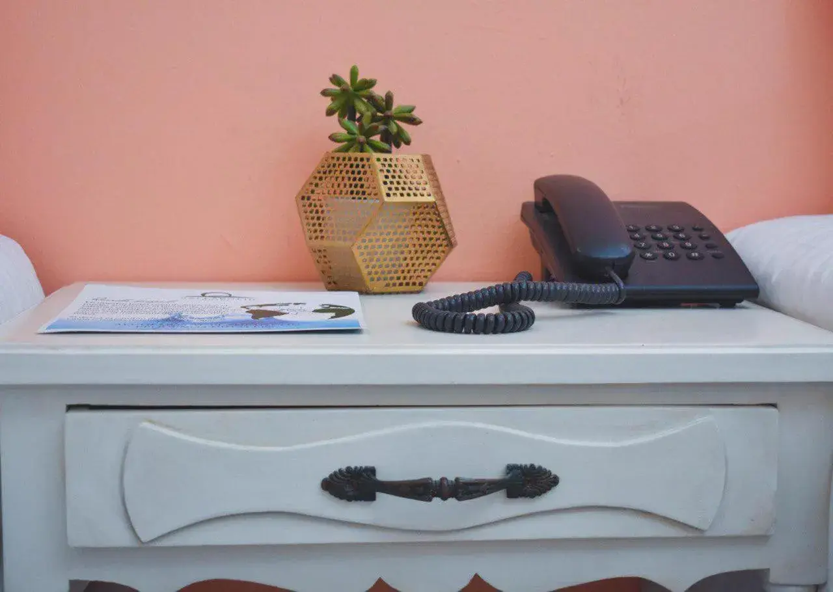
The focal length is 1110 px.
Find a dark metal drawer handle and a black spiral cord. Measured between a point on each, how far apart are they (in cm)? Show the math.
Dark metal drawer handle: pixel (440, 486), depth ≈ 68.6 cm
Black spiral cord: pixel (510, 305), depth ≈ 78.2 cm
Offset in the image plane ≈ 12.2 cm
Depth offset = 78.2 - 68.6 = 9.6 cm
Total distance = √(offset in the image plane² + depth offset²) = √(12.2² + 9.6²) = 15.5 cm
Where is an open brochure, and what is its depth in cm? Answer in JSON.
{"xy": [205, 311], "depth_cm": 76.3}
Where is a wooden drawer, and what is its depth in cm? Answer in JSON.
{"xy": [400, 446], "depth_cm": 69.7}
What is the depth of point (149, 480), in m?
0.685
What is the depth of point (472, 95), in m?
0.988
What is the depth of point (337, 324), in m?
0.726
